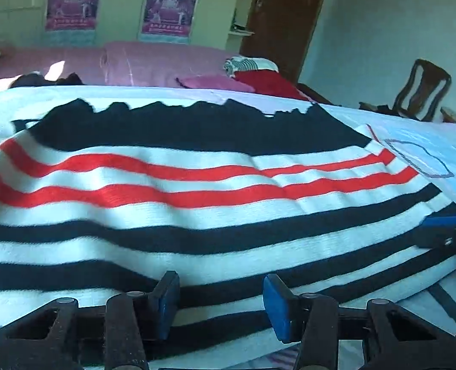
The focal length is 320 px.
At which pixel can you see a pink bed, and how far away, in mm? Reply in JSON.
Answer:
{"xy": [144, 65], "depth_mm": 1287}

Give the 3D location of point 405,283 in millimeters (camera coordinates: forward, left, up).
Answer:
(192, -125, -67)

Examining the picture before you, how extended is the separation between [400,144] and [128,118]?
44.1 cm

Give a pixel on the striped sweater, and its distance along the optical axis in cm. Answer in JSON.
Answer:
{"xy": [178, 204], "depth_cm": 20.1}

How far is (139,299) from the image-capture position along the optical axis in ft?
0.31

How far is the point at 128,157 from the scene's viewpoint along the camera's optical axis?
226mm

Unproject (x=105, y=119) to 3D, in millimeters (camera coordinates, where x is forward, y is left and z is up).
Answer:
(282, 115, 63)

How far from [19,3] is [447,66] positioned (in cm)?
324.8

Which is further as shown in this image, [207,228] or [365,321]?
[207,228]

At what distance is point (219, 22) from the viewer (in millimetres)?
2395

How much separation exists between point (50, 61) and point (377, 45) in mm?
2699

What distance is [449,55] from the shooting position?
1.93 metres

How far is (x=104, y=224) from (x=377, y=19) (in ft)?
10.61

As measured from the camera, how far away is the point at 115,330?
7.4cm

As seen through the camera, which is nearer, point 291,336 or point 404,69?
point 291,336

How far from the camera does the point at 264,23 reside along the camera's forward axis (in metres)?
2.98

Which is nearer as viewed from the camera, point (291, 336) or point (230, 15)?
point (291, 336)

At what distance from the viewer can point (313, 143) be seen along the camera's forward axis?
0.33 meters

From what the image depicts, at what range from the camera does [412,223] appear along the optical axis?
247mm
